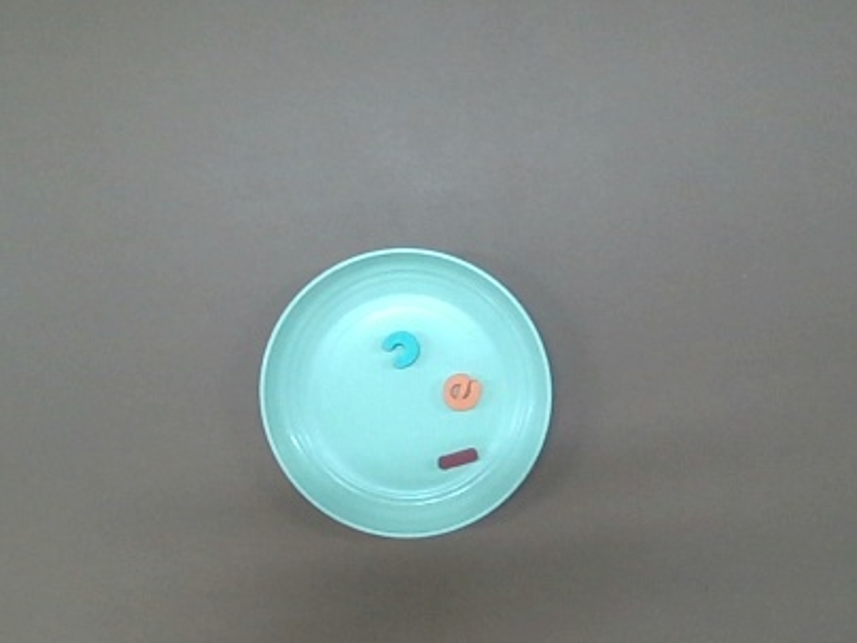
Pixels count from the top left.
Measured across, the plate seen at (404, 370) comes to 20 centimetres.
